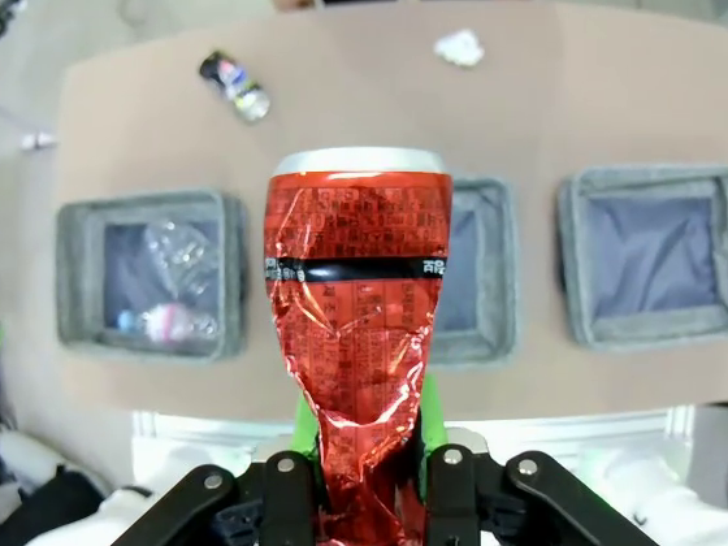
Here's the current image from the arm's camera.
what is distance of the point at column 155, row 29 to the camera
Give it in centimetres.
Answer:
About 163.7 centimetres.
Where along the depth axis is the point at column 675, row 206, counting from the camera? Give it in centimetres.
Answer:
About 56.3 centimetres.
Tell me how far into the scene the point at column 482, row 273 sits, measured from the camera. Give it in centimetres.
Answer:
About 59.7 centimetres.
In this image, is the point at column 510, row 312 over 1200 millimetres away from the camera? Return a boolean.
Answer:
False
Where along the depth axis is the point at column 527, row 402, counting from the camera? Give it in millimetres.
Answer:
About 598 millimetres.
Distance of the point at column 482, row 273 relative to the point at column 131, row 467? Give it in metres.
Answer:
About 1.662 metres.
